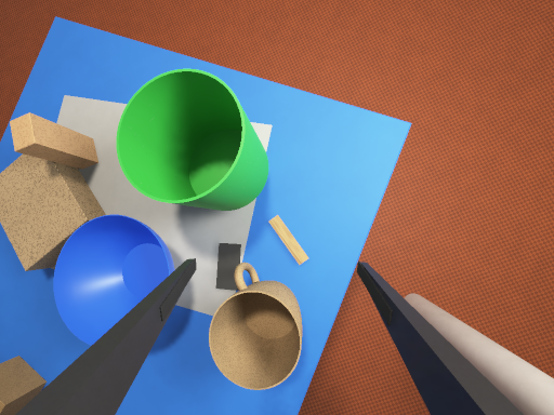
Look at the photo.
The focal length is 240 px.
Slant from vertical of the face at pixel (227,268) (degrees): 90
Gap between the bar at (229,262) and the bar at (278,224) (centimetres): 5.4
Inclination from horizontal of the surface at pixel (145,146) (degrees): 89
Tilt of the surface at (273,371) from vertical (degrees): 2
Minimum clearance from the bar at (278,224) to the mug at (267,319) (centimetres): 3.4
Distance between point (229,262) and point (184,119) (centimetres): 20.8
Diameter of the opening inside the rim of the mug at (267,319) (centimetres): 9.5
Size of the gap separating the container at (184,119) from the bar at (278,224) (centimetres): 4.0
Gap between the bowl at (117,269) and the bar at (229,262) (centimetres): 5.8
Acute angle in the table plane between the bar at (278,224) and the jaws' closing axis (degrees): 53
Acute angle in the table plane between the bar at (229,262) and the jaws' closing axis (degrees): 88
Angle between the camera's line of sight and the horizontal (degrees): 80
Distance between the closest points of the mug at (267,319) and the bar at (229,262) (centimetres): 1.3
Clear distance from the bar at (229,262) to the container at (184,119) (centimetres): 4.9
